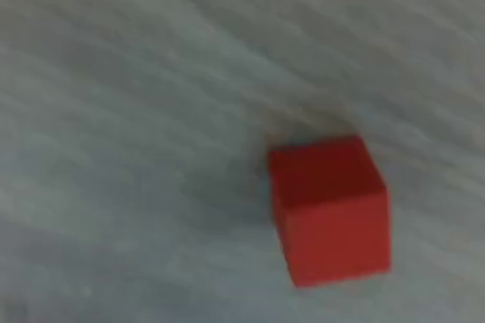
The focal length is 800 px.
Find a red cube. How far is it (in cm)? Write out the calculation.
Position in the image: (330, 189)
Edge pixels: (319, 142), (343, 278)
Apparent size = sqrt((343 - 319)^2 + (278 - 142)^2) = 138 px
Actual size ≈ 3.5 cm
Depth = focal length * actual size / apparent size = 800 * 3.5 / 138 = 20.3 cm
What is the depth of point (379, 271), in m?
0.20
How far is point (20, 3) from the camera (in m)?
0.18
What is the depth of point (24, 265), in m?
0.22
